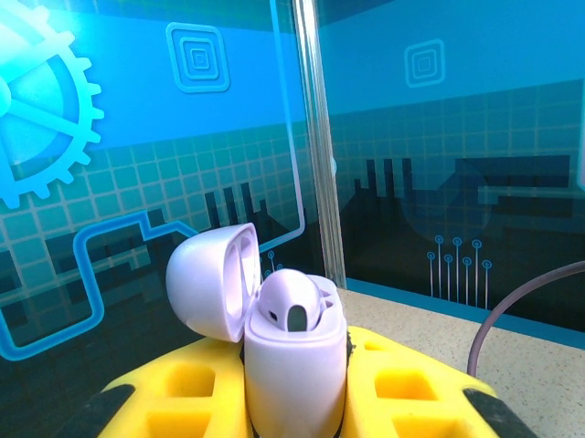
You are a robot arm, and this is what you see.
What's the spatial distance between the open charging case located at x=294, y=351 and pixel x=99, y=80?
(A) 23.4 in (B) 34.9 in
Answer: (A)
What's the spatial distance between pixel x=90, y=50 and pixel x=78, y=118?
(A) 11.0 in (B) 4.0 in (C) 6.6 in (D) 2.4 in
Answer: (B)
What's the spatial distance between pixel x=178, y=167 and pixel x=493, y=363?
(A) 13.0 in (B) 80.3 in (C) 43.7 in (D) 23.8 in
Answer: (D)
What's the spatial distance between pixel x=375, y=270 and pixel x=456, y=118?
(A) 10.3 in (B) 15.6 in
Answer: (B)
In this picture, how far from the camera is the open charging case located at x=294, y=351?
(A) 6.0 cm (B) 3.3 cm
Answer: (A)
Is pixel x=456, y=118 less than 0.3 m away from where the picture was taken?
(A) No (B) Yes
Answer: (A)
